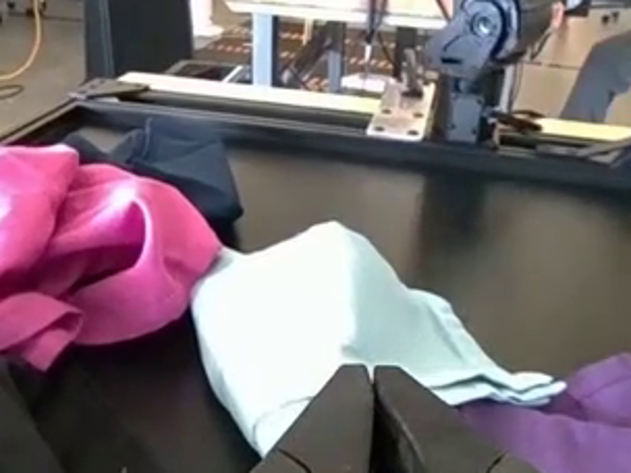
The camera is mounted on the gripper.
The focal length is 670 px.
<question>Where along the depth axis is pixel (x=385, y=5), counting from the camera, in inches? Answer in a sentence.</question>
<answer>The range from the camera to pixel (x=385, y=5) is 67.2in.</answer>
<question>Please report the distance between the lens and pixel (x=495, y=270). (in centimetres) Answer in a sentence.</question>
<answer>The depth of pixel (x=495, y=270) is 44.2cm.</answer>
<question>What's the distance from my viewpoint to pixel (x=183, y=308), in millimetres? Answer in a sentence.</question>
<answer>The estimated depth of pixel (x=183, y=308) from the camera is 348mm.</answer>
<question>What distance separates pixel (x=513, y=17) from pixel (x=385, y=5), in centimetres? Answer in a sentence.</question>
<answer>Taking depth into account, pixel (x=513, y=17) and pixel (x=385, y=5) are 125.7cm apart.</answer>
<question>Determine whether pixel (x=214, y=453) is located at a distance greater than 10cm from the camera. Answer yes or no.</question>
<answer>Yes</answer>
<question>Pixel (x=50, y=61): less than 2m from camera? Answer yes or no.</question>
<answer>No</answer>
